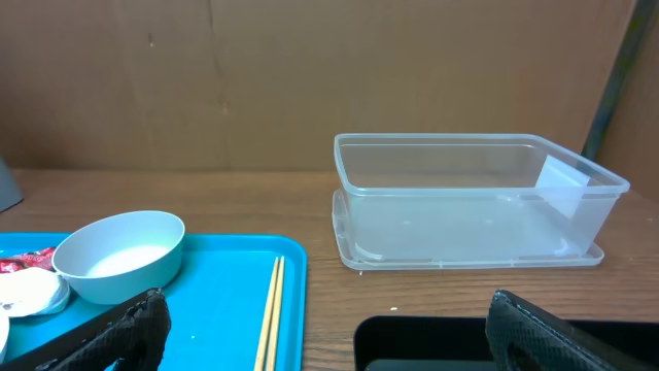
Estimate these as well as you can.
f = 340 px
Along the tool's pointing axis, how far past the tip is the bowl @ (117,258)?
I'd say 0.242 m.
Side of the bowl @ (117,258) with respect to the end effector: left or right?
Left, that's it.
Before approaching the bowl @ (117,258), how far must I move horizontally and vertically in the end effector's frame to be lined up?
You'd move 0.245 m left and 0.168 m down.
